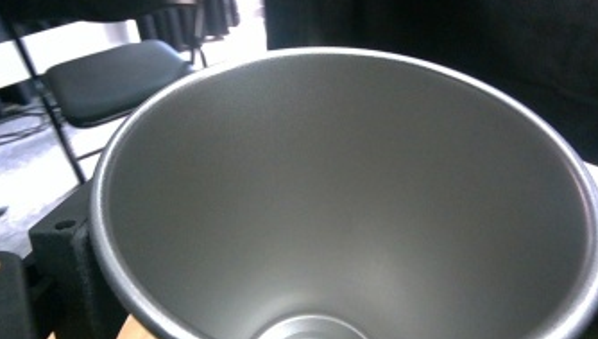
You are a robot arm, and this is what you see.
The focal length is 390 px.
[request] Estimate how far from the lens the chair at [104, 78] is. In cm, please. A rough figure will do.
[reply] Around 103 cm.
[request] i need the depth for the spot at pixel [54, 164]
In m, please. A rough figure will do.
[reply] The spot at pixel [54, 164] sits about 1.46 m away.
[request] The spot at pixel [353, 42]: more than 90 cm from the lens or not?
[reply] Yes
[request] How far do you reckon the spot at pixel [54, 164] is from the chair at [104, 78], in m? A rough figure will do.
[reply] ~0.64 m
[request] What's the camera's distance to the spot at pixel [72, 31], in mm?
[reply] I'd estimate 1532 mm.
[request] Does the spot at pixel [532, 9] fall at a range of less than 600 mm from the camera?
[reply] No
